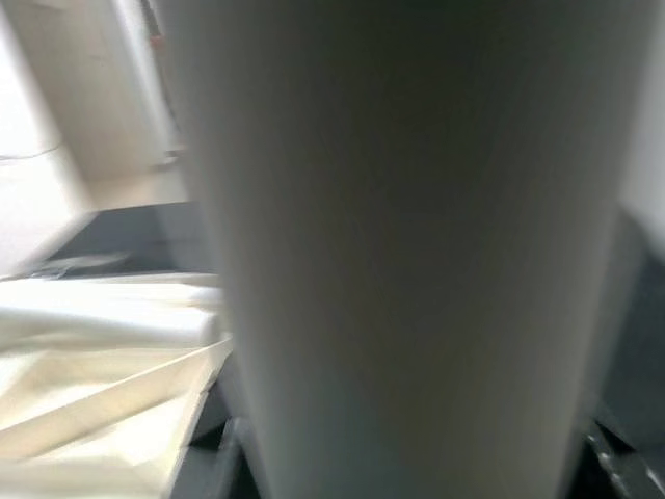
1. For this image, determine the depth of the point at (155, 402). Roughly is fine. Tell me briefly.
281 mm, roughly.
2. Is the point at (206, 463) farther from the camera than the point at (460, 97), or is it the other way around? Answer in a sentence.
I think the point at (206, 463).
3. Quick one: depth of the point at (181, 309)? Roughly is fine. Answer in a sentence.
It's about 325 mm away.
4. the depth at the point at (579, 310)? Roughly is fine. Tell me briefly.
Maybe 52 mm.
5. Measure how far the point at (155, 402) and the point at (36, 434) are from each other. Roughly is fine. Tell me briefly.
74 mm
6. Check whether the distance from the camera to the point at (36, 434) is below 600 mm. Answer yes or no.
yes
